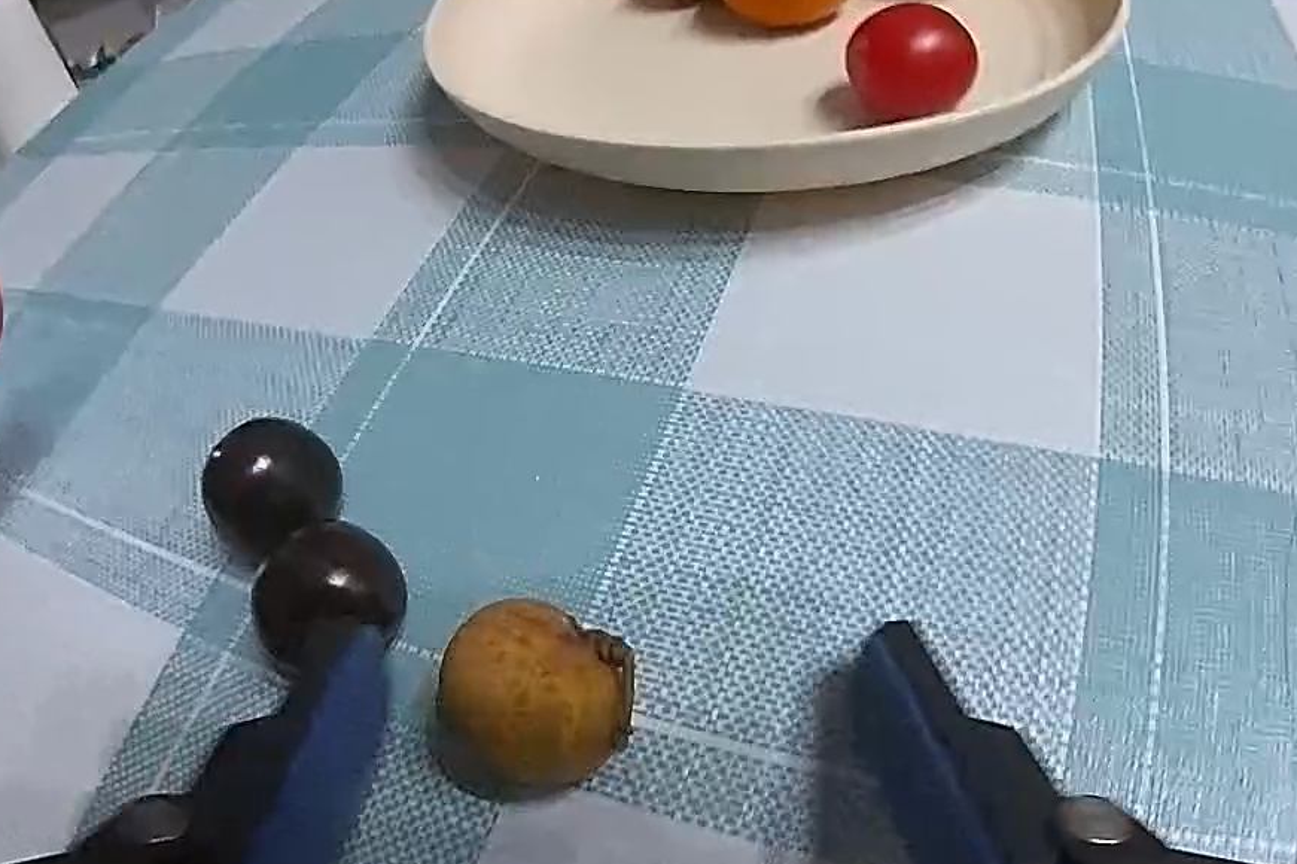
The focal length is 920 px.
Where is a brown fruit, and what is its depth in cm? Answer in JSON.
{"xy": [535, 693], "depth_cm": 11.8}
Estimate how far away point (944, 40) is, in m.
0.195
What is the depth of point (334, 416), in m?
0.193
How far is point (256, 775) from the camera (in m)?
0.081
